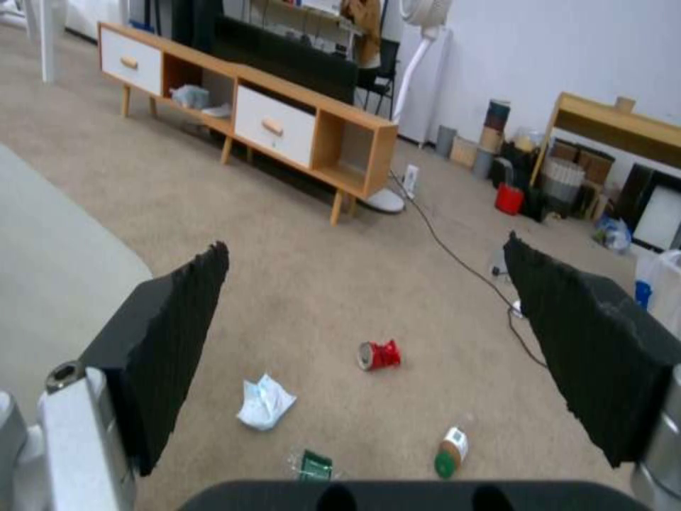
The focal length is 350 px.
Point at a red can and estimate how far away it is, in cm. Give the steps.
Pixel: (378, 354)
Opposite edges: (358, 357), (401, 353)
Size in pixels = √((401 - 358)² + (357 - 353)²) = 43 px
Actual size ≈ 11.9 cm
Distance from the camera = focal length · actual size / size in pixels = 350 · 11.9 / 43 = 96.9 cm
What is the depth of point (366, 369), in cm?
93.2
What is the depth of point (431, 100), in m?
4.048
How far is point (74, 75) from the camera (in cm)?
251.5
